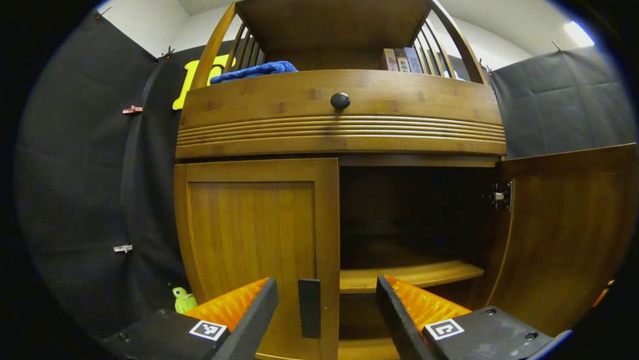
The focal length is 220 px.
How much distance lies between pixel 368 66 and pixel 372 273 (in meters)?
0.72

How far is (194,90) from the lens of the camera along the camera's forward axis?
0.995 feet

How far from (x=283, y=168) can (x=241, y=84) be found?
0.580ft

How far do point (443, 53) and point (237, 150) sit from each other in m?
0.53

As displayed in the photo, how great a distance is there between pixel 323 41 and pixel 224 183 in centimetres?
65.6

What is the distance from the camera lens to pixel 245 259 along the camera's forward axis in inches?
11.40

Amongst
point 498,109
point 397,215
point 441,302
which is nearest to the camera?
point 441,302

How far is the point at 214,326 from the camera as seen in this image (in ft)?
0.21

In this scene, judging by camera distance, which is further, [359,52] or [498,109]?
[359,52]

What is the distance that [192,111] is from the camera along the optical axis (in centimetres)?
29.9

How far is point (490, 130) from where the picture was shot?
246 millimetres

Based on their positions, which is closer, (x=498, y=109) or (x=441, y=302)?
(x=441, y=302)

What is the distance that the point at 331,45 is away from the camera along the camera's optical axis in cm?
62.5

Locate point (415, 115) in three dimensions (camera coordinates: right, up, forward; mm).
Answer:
(135, 105, 265)

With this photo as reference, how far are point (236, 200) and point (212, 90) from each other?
0.22 metres

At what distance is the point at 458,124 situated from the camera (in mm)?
256

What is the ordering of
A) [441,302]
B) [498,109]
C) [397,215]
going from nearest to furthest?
[441,302]
[498,109]
[397,215]

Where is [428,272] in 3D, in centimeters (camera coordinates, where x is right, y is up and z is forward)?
(18.4, -17.7, 29.1)

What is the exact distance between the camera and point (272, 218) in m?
0.29

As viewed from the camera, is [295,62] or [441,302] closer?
[441,302]

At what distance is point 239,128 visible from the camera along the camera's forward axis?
11.39 inches

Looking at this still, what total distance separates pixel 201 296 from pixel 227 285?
7.9cm

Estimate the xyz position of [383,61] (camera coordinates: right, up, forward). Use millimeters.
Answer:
(189, 405, 523)
